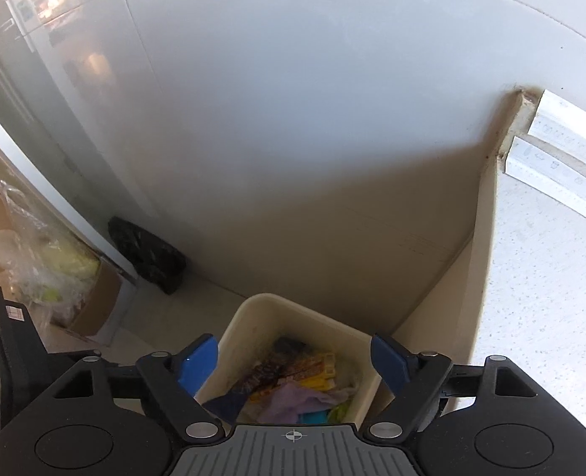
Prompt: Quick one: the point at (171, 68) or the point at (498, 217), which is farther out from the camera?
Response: Of the pair the point at (498, 217) and the point at (171, 68), the one farther out is the point at (171, 68).

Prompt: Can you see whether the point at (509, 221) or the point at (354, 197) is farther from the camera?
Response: Comparing the point at (509, 221) with the point at (354, 197), the object at greater depth is the point at (354, 197).

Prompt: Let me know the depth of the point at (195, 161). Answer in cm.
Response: The point at (195, 161) is at a depth of 39.4cm.

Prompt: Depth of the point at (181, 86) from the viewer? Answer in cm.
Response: The z-distance from the camera to the point at (181, 86) is 28.8cm.

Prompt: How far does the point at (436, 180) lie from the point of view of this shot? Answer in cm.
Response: The distance between the lens and the point at (436, 180) is 24.6cm.

